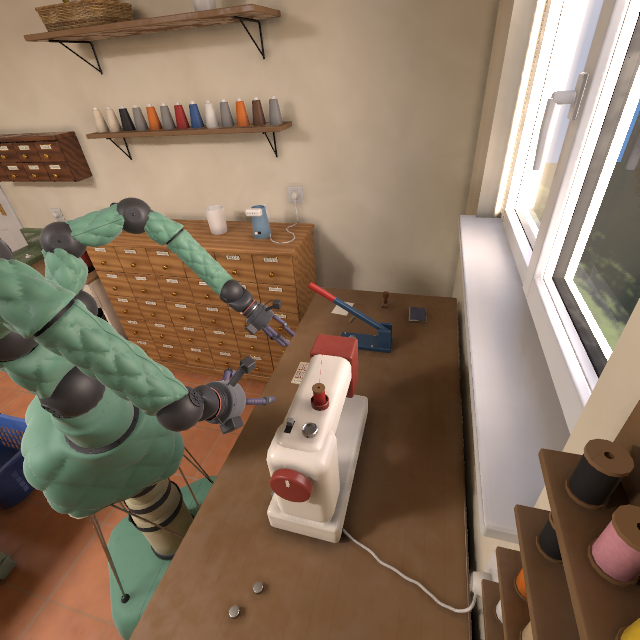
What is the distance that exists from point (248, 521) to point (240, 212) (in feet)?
5.54

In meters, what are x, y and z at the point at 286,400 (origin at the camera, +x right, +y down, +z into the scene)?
(-0.109, 0.262, 1.192)

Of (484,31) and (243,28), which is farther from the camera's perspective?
(243,28)

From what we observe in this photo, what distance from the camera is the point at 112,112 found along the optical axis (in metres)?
1.89

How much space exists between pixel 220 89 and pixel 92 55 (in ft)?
2.29

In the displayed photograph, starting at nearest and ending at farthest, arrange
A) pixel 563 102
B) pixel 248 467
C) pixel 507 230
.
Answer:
pixel 563 102, pixel 248 467, pixel 507 230

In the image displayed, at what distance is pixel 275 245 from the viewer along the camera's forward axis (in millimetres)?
1805

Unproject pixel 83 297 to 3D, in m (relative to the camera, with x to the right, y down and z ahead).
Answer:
(-0.650, -0.062, 1.006)

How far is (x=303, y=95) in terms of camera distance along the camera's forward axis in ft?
5.54

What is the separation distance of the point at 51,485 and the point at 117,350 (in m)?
0.59

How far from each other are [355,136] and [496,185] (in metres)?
0.74

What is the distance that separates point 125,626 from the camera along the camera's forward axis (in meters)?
1.23

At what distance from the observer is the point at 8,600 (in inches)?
57.73

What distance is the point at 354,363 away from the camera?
0.94 m

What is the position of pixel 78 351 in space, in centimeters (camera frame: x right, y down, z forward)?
(-33.3, 4.3, 50.5)

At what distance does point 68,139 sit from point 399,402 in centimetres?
230.7

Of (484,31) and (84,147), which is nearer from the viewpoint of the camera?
(484,31)

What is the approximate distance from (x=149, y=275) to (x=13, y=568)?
4.771 ft

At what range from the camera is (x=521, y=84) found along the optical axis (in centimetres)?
112.4

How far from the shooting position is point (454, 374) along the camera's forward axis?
123.3 centimetres

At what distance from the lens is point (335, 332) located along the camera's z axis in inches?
57.95

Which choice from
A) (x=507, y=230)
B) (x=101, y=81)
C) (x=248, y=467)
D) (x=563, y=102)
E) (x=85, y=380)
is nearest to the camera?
(x=563, y=102)
